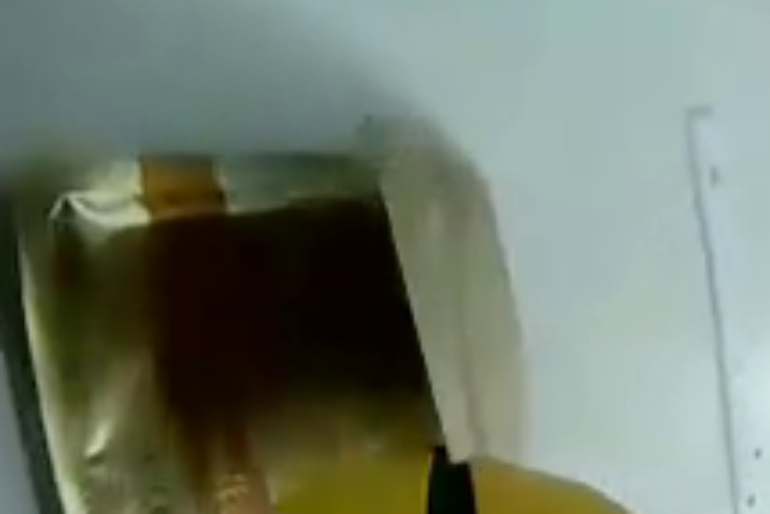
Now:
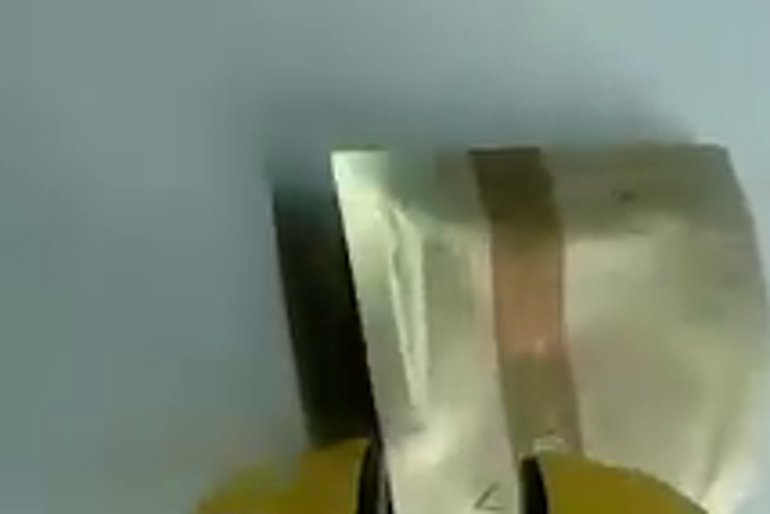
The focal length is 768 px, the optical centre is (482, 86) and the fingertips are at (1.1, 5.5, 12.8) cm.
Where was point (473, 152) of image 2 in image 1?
[141, 158]
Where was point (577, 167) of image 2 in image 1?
[266, 174]
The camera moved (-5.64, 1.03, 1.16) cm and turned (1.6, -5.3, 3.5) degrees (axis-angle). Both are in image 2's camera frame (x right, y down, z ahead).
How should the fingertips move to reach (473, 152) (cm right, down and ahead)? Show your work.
Match in image 1: (141, 158)
Lens distortion: too large to triangulate
Depth ≈ 16.0 cm
Right of the camera = (x − centre x) × depth ÷ focal length = (473 − 482) × 16.0 ÷ 768 = -0.2 cm
Down from the camera = (y − centre y) × depth ÷ focal length = (152 − 86) × 16.0 ÷ 768 = 1.4 cm
Offset = (right, down, depth) − fingertips = (-0.2, 1.4, 16.0) − (1.1, 5.5, 12.8) = (-1.3, -4.1, 3.2) cm
If I closed now, would that point be between the fingertips? no
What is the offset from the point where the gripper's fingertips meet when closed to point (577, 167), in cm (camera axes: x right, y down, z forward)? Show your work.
Match in image 1: (266, 174)
Lens distortion: small
With the camera's turn undone = (266, 174) rotated by (-1.6, 5.3, -3.5) degrees = (346, 204)
Shift in x = 346 − 577 = -231 px
Pixels from centre = 346 − 482 = -136 px
Depth = (focal length × move right − pixels from centre × move ahead) ÷ shift = (768 × (-5.64) − (-136) × 1.16) ÷ (-231) = (-4331.52 − (-157.76)) ÷ (-231) = -4173.76 ÷ (-231) = 18.1 cm
Right of the camera = (x − centre x) × depth ÷ focal length = (577 − 482) × 18.1 ÷ 768 = 2.2 cm
Down from the camera = (y − centre y) × depth ÷ focal length = (167 − 86) × 18.1 ÷ 768 = 1.9 cm
Offset = (right, down, depth) − fingertips = (2.2, 1.9, 18.1) − (1.1, 5.5, 12.8) = (1.1, -3.6, 5.3) cm
If I closed now, would that point be between the fingertips? no
